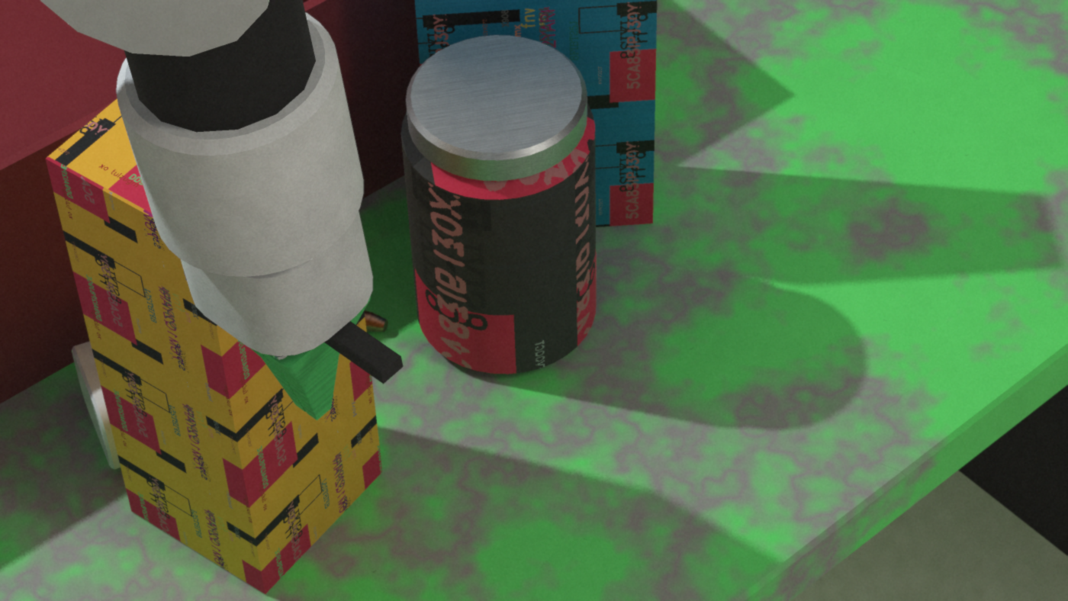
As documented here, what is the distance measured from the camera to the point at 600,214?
3.466 feet

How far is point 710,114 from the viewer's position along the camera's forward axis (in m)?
1.11

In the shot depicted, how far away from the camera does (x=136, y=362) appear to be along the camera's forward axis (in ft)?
2.87

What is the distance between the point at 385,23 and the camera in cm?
101.8

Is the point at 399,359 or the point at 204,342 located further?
the point at 204,342

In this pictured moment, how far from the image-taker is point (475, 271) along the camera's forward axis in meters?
0.96

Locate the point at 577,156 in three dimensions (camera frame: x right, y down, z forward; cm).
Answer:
(1.7, -5.5, 93.5)

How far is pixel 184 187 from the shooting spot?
0.66 metres

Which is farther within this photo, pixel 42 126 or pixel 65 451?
pixel 42 126

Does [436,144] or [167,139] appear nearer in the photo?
[167,139]

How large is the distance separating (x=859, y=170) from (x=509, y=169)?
22.6 centimetres

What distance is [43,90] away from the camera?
3.693 ft

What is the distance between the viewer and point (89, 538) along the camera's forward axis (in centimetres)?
95.7

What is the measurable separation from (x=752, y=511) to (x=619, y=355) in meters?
0.10

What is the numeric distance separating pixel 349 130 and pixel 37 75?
49.1cm

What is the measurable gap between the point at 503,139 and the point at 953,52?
30.4cm

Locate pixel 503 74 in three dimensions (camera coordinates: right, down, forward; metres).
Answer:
(-0.012, -0.088, 0.941)
